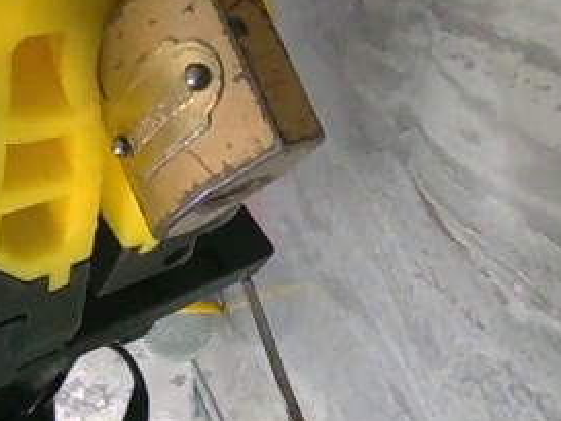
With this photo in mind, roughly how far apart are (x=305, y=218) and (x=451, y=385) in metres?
0.11

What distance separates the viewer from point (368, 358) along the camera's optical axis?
0.21m

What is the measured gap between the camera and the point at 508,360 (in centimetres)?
13.6

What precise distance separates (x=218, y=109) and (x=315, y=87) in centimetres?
15.1

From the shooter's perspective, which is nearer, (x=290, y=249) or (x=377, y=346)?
(x=377, y=346)

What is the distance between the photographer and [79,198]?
90 mm

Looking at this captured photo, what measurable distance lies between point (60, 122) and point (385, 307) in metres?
0.12

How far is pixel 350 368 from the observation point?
231 millimetres

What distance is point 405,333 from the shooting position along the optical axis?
0.18 m

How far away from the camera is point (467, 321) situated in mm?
149

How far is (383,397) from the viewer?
20.4 centimetres

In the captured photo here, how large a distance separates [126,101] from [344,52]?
4.77 inches

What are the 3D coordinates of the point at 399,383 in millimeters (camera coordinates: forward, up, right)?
(191, -41, 29)

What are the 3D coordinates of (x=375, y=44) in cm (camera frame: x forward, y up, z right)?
(17.6, 3.7, 2.1)

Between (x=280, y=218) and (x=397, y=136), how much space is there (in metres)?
0.13

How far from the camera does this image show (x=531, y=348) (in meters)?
0.13

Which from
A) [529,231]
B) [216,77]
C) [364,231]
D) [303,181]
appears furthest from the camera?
[303,181]

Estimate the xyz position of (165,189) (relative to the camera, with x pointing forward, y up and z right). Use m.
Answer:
(0.083, 0.002, -0.012)

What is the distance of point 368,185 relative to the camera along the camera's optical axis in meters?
0.19

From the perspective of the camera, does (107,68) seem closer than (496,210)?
Yes

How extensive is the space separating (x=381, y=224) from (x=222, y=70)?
0.12 metres

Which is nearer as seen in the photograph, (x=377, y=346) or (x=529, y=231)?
(x=529, y=231)

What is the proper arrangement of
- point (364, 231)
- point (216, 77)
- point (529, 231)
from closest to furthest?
point (216, 77) < point (529, 231) < point (364, 231)
